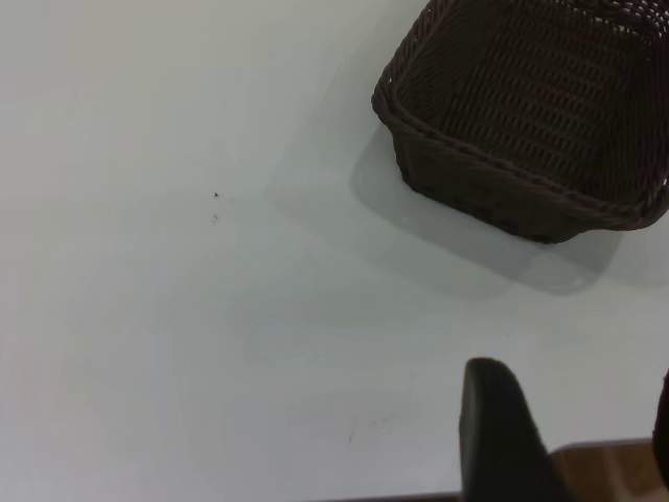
1. i need the depth for the spot at [268, 300]
Use centimeters. Number only.
45.6
2. i need the depth for the spot at [121, 397]
Use centimeters. Number only.
42.4
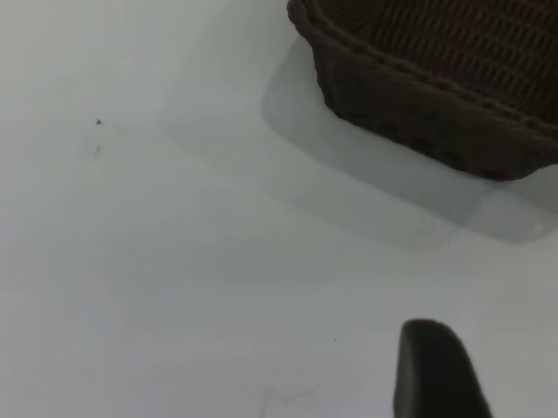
3. i need the depth for the basket at [483, 25]
Use centimeters. Number only.
52.8
4. i need the depth for the spot at [161, 269]
Use centimeters. Number only.
44.9
